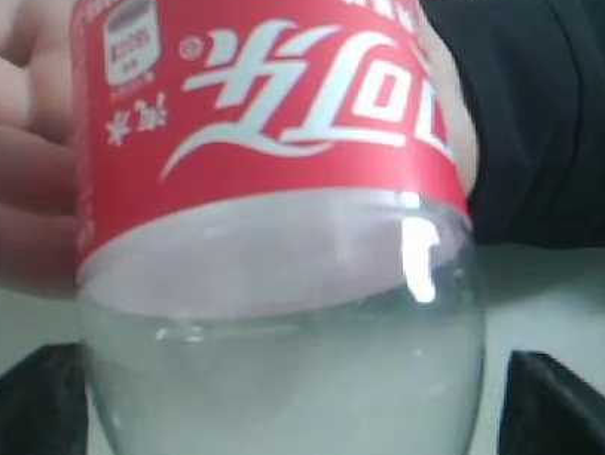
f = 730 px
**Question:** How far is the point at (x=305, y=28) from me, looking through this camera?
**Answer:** 10.7 cm

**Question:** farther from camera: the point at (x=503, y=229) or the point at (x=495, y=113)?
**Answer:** The point at (x=503, y=229)

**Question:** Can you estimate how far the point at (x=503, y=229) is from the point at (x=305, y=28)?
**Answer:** 17.1 cm

